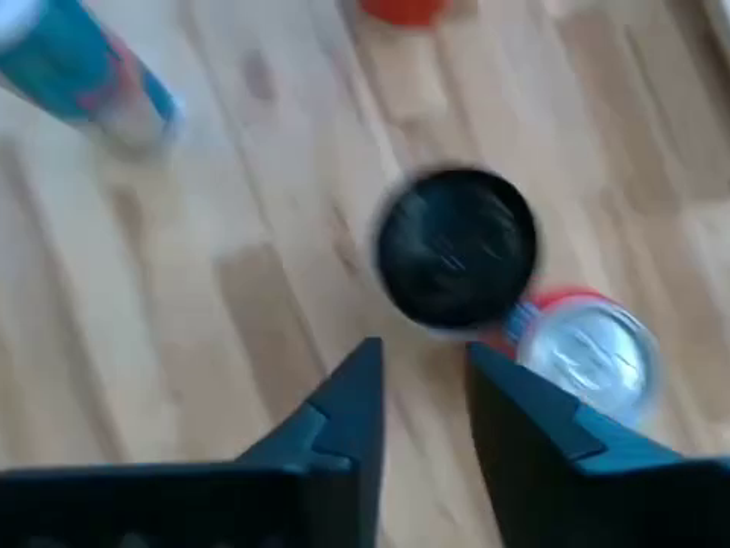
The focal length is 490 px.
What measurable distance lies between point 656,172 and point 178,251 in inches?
12.40

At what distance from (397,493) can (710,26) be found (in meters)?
0.375

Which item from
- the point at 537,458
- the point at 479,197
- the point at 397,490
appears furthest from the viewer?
the point at 397,490

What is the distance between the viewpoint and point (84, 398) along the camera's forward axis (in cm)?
31.0

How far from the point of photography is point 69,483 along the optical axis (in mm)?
35

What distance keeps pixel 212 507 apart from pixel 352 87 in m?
0.319

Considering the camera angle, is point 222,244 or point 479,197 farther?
point 222,244

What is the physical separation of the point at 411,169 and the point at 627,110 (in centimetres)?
15.1

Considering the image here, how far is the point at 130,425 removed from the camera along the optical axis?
309mm

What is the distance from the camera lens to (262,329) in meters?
0.312

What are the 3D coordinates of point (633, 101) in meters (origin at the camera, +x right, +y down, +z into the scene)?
(0.180, -0.116, 0.322)

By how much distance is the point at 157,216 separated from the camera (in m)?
0.318

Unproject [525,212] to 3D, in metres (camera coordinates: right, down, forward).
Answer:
(0.052, -0.020, 0.157)

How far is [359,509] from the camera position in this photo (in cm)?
6.3

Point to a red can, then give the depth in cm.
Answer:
(586,353), 18.8 cm

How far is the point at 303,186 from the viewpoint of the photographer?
1.045ft

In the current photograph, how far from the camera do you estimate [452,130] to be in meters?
0.321
